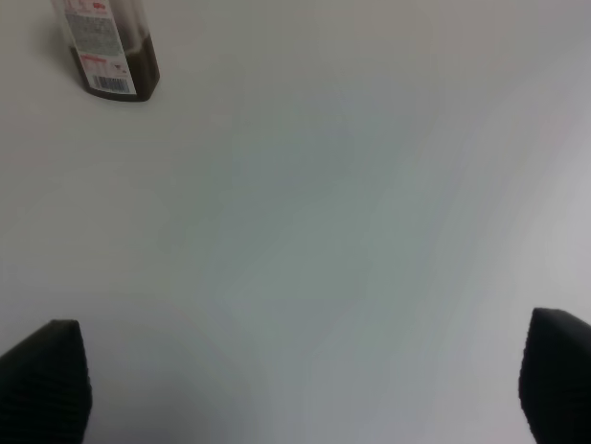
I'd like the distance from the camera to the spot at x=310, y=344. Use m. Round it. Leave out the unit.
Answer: 0.36
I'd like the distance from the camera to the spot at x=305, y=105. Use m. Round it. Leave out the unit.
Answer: 0.50
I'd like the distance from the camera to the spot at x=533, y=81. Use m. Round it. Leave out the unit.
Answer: 0.52
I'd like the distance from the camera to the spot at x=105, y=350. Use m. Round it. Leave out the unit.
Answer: 0.36
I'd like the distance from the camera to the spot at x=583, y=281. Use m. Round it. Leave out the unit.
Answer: 0.39
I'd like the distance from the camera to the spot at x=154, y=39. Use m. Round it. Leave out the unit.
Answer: 0.56
